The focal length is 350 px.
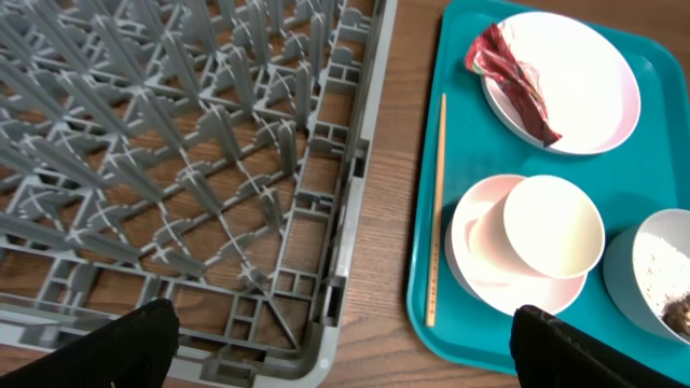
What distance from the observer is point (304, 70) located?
0.263 meters

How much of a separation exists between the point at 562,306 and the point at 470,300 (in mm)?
71

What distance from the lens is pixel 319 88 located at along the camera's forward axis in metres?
0.359

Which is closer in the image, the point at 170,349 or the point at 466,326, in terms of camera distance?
the point at 170,349

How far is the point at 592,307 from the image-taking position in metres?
0.327

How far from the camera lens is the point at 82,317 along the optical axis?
0.230m

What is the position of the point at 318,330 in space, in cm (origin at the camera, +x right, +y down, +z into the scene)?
(-1.7, 8.3, 21.6)

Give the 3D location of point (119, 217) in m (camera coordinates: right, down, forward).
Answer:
(-0.184, 0.018, 0.282)

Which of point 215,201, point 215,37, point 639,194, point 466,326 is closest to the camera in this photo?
point 215,201

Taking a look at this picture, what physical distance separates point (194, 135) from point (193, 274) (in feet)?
0.417

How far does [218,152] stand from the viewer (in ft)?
1.080

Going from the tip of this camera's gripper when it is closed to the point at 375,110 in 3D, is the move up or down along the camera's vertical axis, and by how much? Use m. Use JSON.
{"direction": "up", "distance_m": 0.094}

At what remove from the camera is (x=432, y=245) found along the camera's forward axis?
0.322 m

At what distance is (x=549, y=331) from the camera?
3.10 inches

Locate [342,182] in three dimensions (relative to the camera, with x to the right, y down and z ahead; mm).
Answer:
(-3, -11, 311)

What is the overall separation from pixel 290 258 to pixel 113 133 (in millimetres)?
191

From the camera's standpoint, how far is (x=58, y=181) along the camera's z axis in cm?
29.0

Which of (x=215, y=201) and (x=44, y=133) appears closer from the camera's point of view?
(x=215, y=201)

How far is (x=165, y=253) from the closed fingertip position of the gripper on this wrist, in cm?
15.5

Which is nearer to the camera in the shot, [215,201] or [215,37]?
[215,201]

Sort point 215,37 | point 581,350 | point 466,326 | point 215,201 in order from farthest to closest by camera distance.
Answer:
point 215,37, point 466,326, point 215,201, point 581,350

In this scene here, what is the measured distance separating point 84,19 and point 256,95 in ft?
0.611

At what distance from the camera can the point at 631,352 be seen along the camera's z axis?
0.318 metres

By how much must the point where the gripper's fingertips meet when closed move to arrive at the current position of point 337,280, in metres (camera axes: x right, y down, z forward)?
(-0.004, 0.018, 0.115)

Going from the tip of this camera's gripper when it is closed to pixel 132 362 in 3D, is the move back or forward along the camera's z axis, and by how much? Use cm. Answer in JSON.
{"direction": "back", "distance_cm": 2.0}

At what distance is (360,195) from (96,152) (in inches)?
9.91

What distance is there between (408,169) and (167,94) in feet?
0.794
